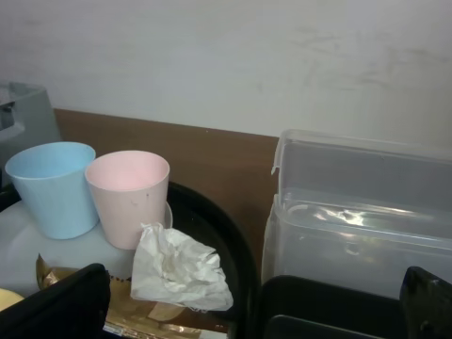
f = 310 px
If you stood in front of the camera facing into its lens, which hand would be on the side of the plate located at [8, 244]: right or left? right
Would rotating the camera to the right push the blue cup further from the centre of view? yes
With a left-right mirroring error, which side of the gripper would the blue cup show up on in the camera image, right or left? right
